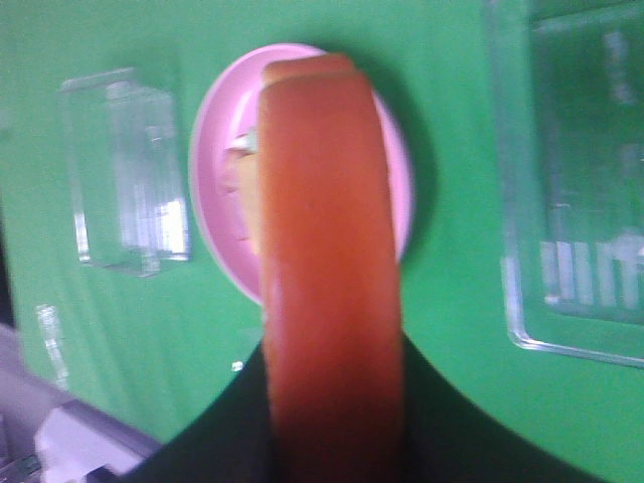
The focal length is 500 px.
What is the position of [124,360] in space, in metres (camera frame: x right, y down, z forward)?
(-0.239, 0.165, 0.613)

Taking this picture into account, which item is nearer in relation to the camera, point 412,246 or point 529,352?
point 529,352

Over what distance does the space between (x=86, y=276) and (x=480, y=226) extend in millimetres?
512

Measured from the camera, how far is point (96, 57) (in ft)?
1.850

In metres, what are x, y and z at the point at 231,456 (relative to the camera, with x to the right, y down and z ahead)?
(-0.012, 0.031, 0.067)

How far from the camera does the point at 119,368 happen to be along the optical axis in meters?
0.624

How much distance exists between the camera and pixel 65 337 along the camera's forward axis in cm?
69.8

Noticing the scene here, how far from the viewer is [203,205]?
440 mm

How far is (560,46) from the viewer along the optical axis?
287 millimetres

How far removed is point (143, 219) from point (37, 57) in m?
0.282

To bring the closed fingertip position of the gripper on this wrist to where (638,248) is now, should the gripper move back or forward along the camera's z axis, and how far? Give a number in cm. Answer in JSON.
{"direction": "forward", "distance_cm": 15.3}

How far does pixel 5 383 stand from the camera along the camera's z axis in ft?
7.819

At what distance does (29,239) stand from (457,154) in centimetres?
63.5

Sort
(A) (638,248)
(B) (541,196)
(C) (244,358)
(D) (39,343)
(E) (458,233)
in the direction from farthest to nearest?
(D) (39,343) > (C) (244,358) > (E) (458,233) > (B) (541,196) > (A) (638,248)

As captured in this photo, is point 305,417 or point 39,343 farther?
point 39,343

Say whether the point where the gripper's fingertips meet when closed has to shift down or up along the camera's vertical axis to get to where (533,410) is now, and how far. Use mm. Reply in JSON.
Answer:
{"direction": "down", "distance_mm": 85}

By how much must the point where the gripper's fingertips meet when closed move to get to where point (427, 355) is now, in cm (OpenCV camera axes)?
(7.5, 6.3, 24.1)

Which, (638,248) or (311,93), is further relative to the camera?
(638,248)

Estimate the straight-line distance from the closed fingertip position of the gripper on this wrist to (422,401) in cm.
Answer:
4.3

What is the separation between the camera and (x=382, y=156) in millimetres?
75

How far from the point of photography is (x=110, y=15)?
53.8 centimetres

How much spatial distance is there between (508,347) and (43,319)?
66.1 cm

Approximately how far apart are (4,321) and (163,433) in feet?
2.711

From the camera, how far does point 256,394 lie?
8.5 cm

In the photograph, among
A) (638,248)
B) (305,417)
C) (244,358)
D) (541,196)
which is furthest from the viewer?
(244,358)

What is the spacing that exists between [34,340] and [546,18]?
0.786m

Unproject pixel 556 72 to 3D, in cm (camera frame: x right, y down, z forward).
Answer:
(13.4, -8.6, 29.0)
